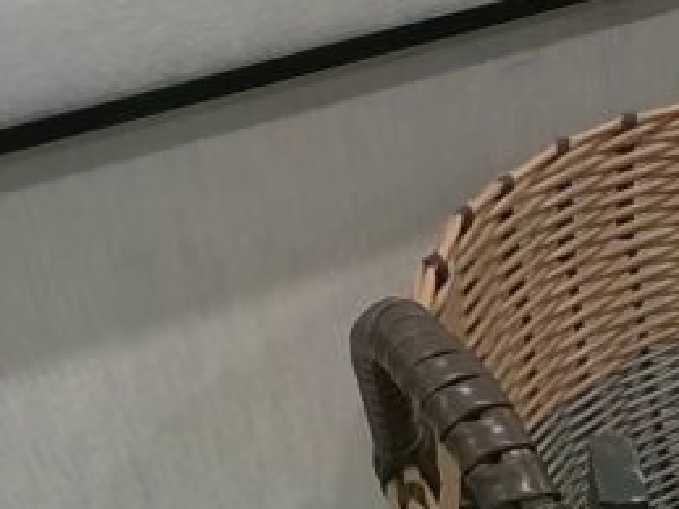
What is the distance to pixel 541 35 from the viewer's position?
0.529 meters

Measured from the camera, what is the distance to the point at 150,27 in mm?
448

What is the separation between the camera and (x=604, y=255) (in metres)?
0.449

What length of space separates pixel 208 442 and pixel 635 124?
0.943 ft

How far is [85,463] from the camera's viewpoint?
55.7 centimetres

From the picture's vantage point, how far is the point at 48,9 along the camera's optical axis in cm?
43.4

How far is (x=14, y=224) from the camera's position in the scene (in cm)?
49.5

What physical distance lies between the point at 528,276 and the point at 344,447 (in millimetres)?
213

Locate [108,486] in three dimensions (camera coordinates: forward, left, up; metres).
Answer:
(0.567, 0.117, -0.119)

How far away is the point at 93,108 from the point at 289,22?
92 mm

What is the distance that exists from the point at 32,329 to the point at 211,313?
0.084 m

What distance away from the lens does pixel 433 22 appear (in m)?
0.478

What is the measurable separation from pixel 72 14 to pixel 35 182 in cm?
8.8

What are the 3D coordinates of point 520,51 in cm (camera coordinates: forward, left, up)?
(52.9, -9.5, 10.7)

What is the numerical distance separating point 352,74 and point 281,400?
0.183m

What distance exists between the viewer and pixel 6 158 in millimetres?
481

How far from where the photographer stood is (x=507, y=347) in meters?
0.418

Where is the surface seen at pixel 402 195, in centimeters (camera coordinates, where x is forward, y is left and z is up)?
(54.5, -3.4, 3.2)
